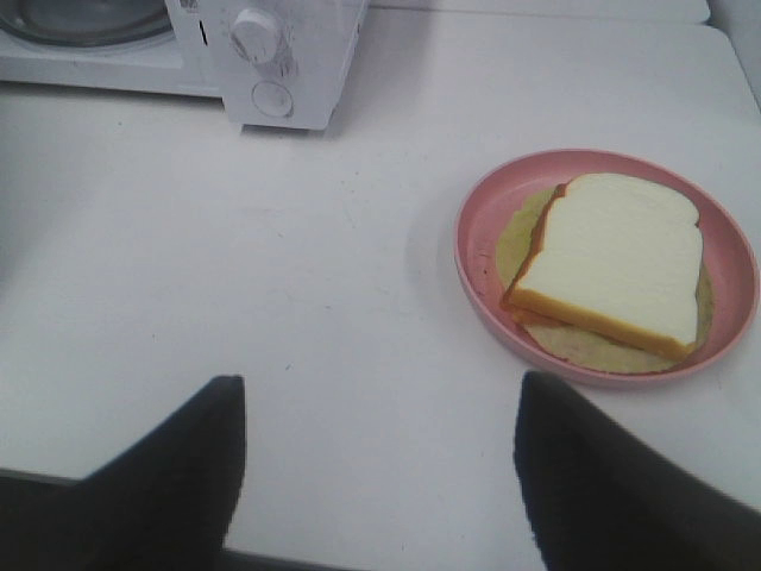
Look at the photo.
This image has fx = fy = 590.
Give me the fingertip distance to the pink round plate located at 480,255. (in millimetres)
Around 353 mm to the pink round plate located at 480,255.
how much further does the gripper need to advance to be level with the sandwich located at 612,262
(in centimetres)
Approximately 26 cm.
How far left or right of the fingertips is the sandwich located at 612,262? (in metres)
That's 0.16 m right.
